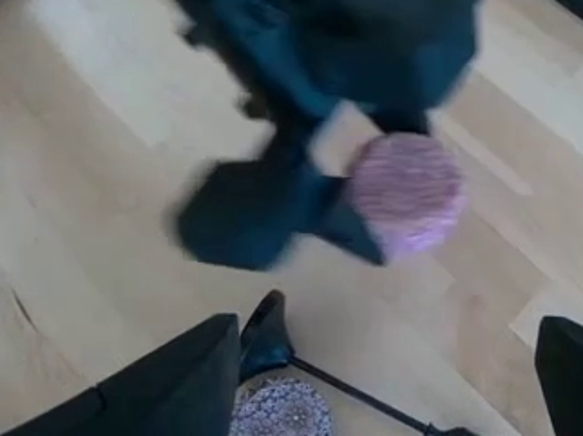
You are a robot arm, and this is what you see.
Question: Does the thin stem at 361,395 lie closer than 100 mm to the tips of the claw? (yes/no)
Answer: No.

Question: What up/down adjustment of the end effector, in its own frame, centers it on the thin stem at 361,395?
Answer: Down: 176 mm.

